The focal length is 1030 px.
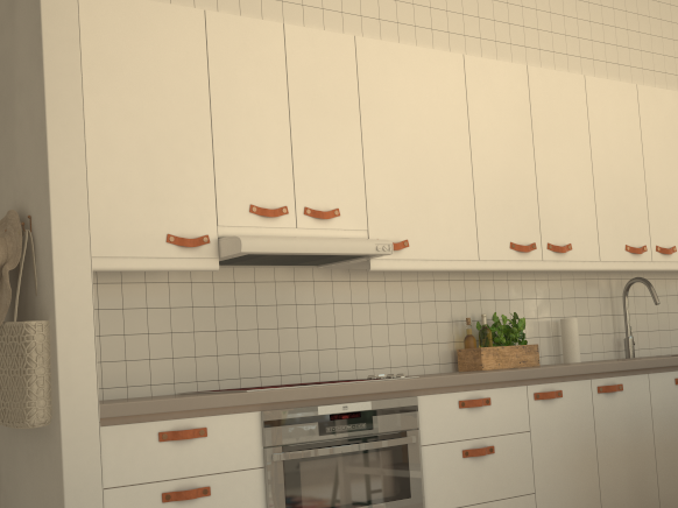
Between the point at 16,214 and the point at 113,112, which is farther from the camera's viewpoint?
the point at 113,112

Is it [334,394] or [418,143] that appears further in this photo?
[418,143]

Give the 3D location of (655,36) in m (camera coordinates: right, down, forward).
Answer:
(1.66, -1.14, 5.44)

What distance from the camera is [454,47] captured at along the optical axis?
15.0ft

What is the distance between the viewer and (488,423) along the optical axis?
4090mm

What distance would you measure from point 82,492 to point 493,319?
91.8 inches

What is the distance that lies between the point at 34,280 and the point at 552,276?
9.42ft

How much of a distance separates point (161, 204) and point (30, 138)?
55cm

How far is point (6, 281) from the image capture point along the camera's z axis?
3.16 meters

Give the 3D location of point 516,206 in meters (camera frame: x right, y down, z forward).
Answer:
(0.80, -0.21, 4.66)

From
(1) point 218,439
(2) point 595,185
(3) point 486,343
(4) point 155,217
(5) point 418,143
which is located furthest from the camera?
(2) point 595,185

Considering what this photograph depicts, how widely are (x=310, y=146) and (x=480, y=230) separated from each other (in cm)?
93

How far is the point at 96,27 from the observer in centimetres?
355

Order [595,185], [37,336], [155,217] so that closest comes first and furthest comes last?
[37,336], [155,217], [595,185]

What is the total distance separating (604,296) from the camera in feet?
17.9

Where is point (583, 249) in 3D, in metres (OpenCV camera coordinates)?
(1.16, -0.02, 4.89)

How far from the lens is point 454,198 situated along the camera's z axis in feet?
14.6

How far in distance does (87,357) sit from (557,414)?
2112 mm

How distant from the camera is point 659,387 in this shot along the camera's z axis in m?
4.75

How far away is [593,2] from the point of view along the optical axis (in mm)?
5171

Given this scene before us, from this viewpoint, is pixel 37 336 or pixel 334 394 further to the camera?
pixel 334 394

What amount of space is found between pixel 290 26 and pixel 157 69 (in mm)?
625

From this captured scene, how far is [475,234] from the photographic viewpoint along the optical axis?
4.49 m
